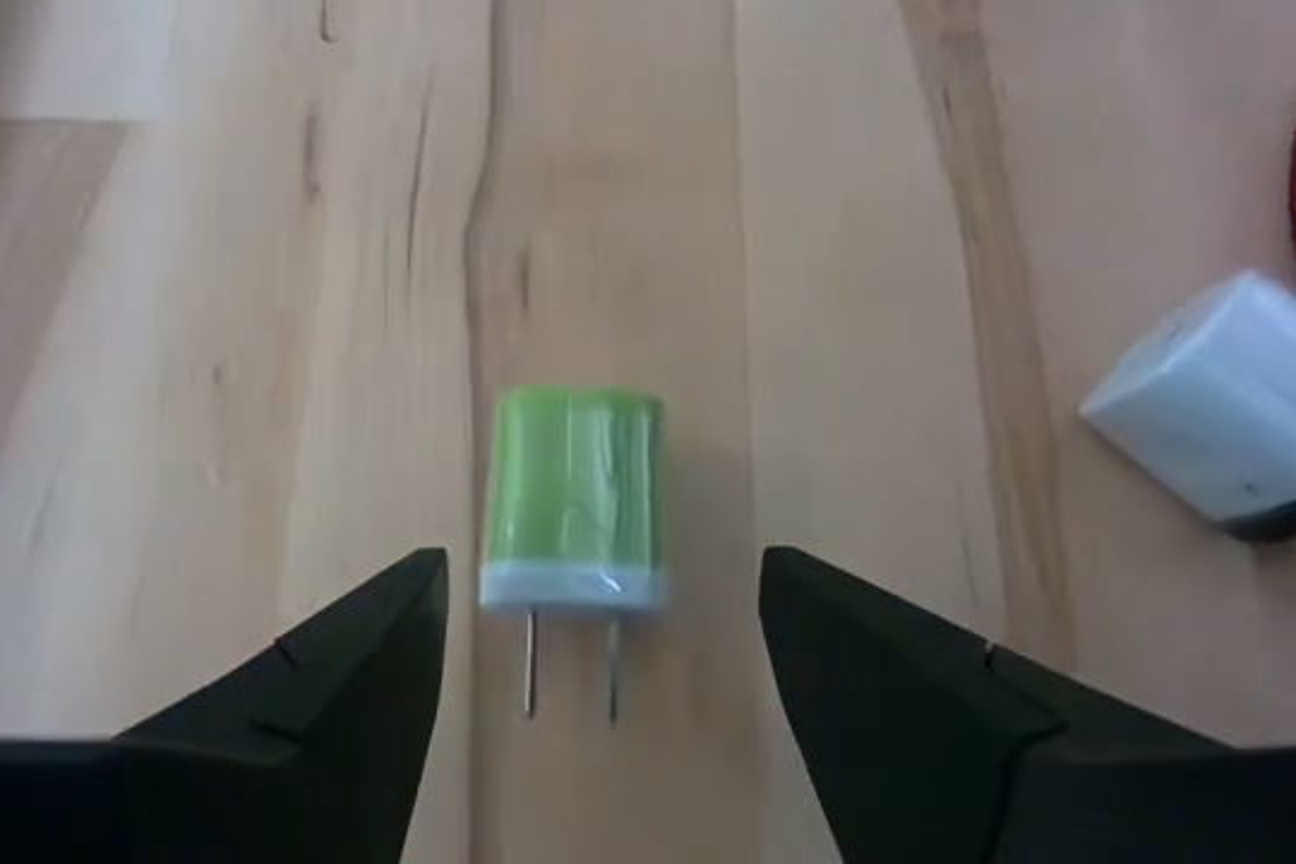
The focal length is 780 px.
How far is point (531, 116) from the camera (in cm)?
16.6
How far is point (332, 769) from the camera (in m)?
0.063
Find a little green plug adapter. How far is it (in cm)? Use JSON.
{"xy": [582, 502], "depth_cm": 11.4}
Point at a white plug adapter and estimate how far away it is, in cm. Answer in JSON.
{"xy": [1210, 399], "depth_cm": 11.7}
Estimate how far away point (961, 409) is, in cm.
14.4
